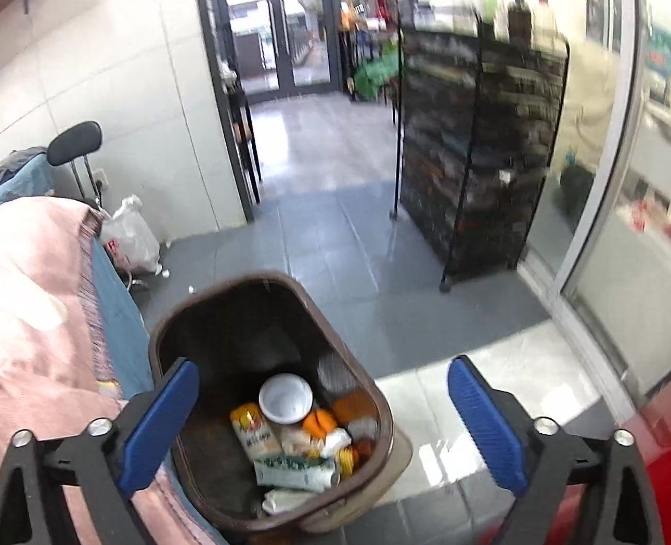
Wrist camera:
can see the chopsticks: no
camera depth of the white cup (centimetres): 53
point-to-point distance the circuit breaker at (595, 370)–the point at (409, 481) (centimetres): not found
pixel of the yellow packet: (253, 430)
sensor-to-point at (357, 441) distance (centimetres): 44
